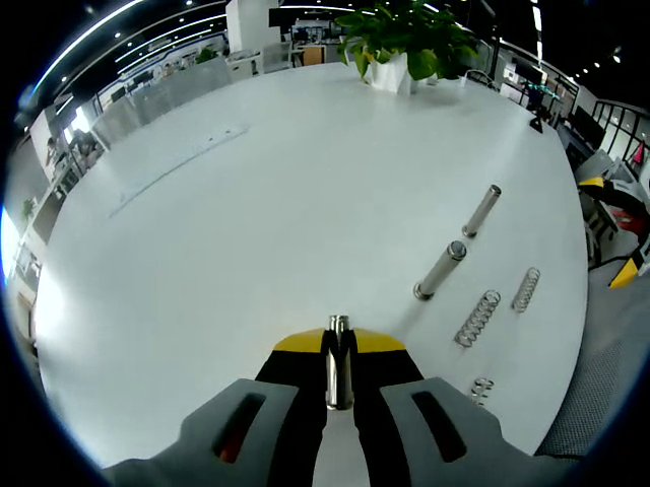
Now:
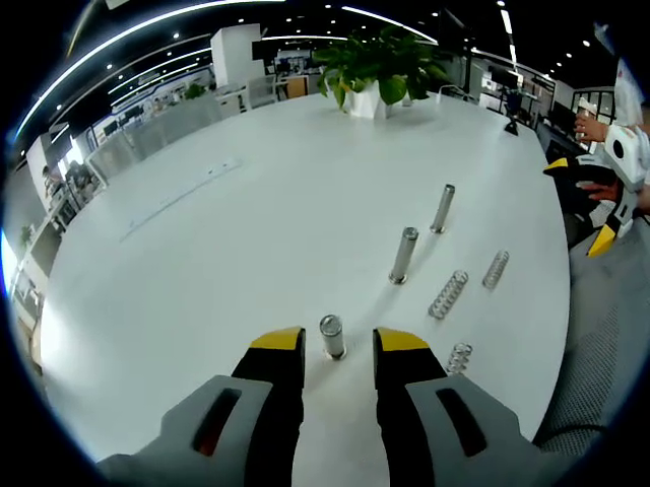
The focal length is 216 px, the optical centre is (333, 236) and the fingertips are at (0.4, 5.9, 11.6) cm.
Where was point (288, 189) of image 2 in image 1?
[301, 163]
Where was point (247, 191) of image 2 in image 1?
[253, 162]
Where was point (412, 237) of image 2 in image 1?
[458, 257]
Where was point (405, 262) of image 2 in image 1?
[440, 279]
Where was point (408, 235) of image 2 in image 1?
[453, 253]
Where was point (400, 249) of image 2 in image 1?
[438, 263]
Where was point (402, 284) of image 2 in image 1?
[428, 300]
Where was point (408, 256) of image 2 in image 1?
[446, 274]
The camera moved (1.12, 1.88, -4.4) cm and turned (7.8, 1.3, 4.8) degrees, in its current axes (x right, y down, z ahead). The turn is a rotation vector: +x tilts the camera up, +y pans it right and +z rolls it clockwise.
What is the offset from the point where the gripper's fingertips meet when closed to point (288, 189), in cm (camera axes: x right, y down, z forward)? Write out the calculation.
In image 1: (301, 163)
Lens distortion: small
With the camera's turn undone = (301, 163) rotated by (-7.8, -1.3, -4.8) degrees = (293, 197)
Parallax in y = 197 - 189 = 8 px, too small to triangulate
Depth by eye ≈ 29.9 cm
Right of the camera ≈ -6.4 cm
Down from the camera ≈ -6.8 cm
From the fingertips = (right, down, depth) - fingertips = (-6.4, -6.8, 29.9) - (0.4, 5.9, 11.6) = (-6.8, -12.7, 18.3) cm
Is that point where the fingertips would close? no
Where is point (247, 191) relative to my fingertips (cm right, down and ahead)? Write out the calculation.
In image 1: (253, 162)
Lens distortion: too large to triangulate
Depth by eye ≈ 30.4 cm
Right of the camera ≈ -13.1 cm
Down from the camera ≈ -6.9 cm
From the fingertips = (right, down, depth) - fingertips = (-13.1, -6.9, 30.4) - (0.4, 5.9, 11.6) = (-13.5, -12.8, 18.8) cm
Is that point where the fingertips would close? no
